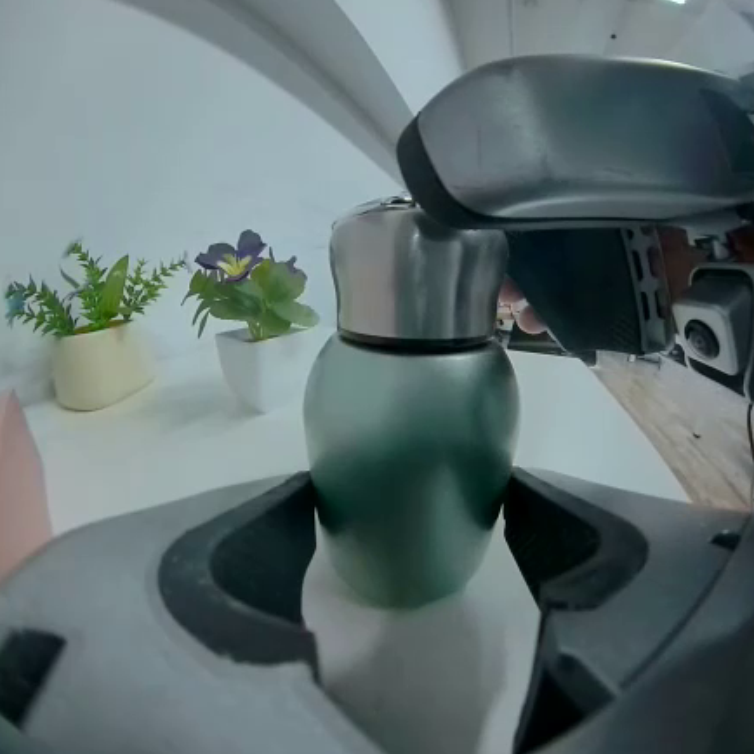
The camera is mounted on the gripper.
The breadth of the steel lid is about 1 inch.
